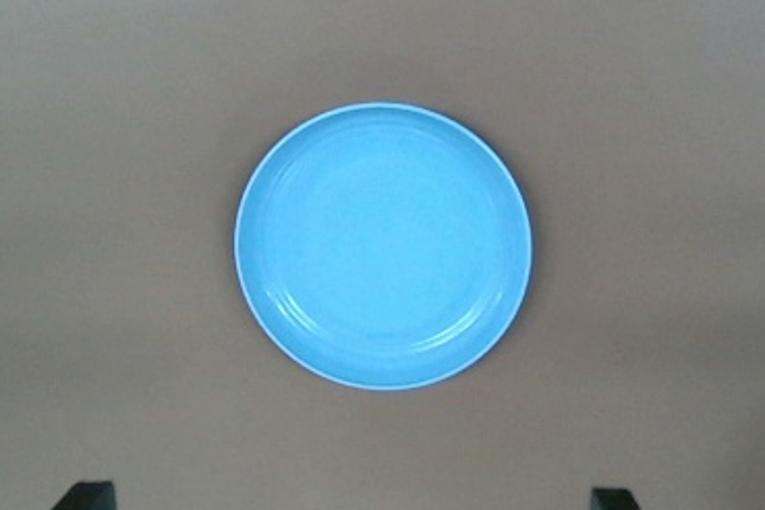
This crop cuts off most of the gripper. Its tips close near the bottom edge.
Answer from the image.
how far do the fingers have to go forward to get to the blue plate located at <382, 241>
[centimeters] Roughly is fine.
Close to 39 cm.
